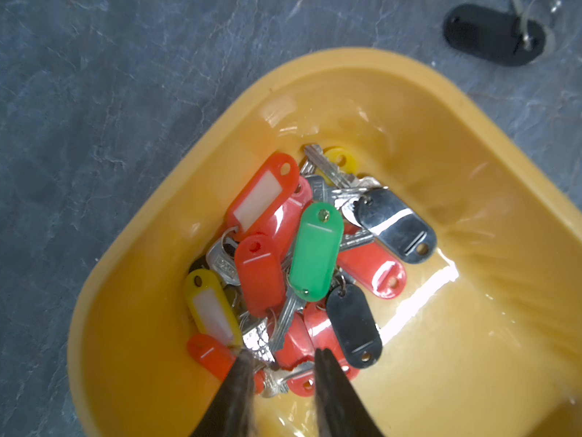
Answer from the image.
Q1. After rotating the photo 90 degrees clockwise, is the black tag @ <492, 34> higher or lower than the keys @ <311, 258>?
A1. Lower

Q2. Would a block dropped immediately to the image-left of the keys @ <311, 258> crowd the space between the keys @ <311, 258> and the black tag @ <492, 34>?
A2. No

